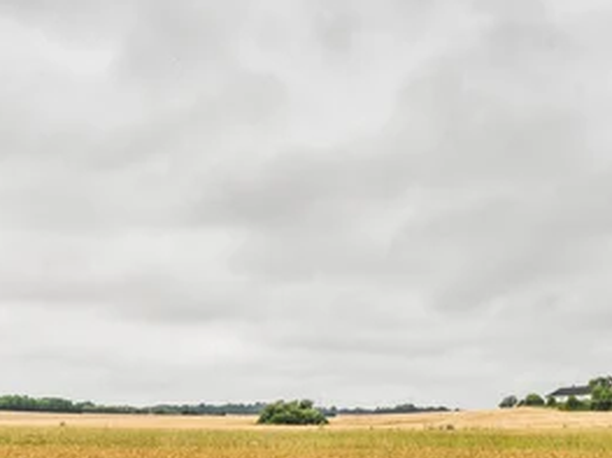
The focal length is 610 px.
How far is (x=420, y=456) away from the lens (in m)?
15.5

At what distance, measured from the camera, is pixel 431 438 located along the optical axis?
1204 inches

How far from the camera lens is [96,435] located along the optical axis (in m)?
31.7

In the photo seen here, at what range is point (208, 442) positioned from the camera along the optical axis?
26313mm

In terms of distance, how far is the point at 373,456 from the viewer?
49.7 ft

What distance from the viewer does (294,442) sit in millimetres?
26339

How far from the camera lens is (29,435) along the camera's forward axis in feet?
102

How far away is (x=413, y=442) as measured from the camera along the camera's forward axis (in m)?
26.1

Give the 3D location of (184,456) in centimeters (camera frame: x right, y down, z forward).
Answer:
(-266, 515, 1521)

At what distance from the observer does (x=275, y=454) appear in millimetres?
16694
